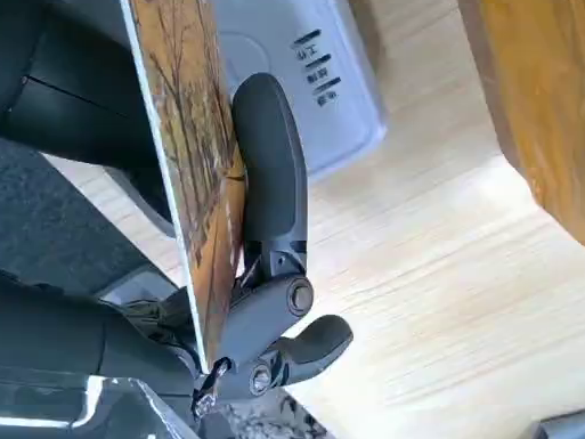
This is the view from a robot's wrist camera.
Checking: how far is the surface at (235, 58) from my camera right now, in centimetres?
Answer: Around 13.6 centimetres
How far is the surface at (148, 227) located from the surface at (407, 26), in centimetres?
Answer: Around 12.2 centimetres
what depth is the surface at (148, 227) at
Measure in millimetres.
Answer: Around 197 millimetres
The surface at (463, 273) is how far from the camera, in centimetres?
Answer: Around 26.8 centimetres
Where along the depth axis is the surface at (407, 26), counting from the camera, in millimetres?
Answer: Around 169 millimetres
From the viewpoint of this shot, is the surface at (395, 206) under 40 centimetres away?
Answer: Yes
